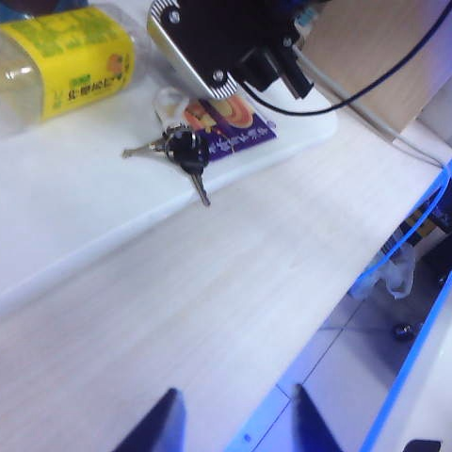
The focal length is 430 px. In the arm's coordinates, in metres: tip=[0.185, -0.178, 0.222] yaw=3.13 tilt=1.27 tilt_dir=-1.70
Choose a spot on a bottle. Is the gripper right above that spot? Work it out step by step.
Bottle: at (44, 66)
Spot straight below the gripper: below the image
Error right in the image ≈ -0.121 m
Error up in the image ≈ 0.226 m
Image right, in the arm's axes = (cos(yaw), sin(yaw)) = (cos(3.13), sin(3.13)) = (-1.000, 0.012)
Image up, in the arm's axes = (-sin(yaw), cos(yaw)) = (-0.012, -1.000)
Move = error right × image right + error up × image up = -0.121 × (-1.000, 0.012) + 0.226 × (-0.012, -1.000) = (0.118, -0.227) m
Goal = tip + move = (0.185, -0.178) + (0.118, -0.227) = (0.303, -0.405) m
Distance to move = √(0.118² + (-0.227)²) = 0.256 m
Lined up (within 0.02 m)? 0.256 ≥ 0.02, so no
